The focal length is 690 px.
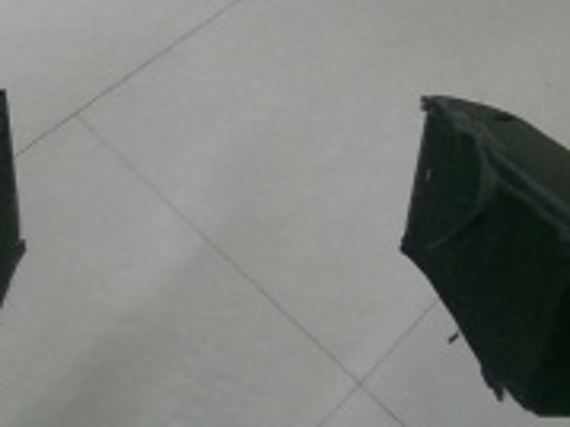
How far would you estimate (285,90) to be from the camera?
0.184 m

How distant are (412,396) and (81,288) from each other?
0.243 feet

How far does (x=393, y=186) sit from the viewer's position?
17.3 centimetres

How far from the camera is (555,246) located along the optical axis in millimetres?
85

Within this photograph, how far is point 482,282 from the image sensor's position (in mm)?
100

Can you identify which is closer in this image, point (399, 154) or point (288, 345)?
point (288, 345)

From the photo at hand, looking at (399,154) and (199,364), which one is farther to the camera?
(399,154)

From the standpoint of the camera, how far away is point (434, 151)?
0.112 m

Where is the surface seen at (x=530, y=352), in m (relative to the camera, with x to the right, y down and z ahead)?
(0.029, 0.017, 0.090)

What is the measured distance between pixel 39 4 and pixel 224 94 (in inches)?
2.35

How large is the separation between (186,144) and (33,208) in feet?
0.134

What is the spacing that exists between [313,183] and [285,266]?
0.023m

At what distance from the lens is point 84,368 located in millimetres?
140

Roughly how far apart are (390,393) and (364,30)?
0.099m

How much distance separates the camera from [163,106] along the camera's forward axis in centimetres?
17.5

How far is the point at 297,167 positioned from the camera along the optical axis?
0.173m

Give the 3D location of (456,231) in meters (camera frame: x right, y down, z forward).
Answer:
(0.024, 0.003, 0.104)

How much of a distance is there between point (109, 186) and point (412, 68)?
3.40 inches

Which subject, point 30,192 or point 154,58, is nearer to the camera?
point 30,192

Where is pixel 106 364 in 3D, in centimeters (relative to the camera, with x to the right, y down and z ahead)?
(-3.7, 3.2, 14.1)

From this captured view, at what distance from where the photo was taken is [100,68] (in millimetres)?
178
